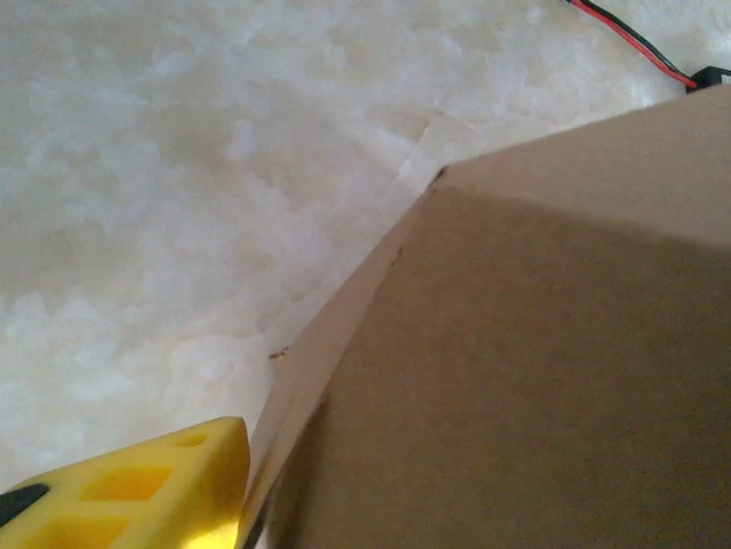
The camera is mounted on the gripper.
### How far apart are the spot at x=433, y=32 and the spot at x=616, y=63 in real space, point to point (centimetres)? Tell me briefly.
Roughly 15.5 cm.

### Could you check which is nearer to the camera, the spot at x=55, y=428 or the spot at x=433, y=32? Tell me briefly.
The nearer one is the spot at x=55, y=428.

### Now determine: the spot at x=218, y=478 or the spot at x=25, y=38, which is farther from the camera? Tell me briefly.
The spot at x=25, y=38, by depth.

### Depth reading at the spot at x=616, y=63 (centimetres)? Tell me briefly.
It's roughly 34.1 cm from the lens.

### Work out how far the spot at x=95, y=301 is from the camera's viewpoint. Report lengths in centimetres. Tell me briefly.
21.3 cm or so.

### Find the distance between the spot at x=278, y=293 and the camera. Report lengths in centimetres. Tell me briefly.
Roughly 23.9 cm.

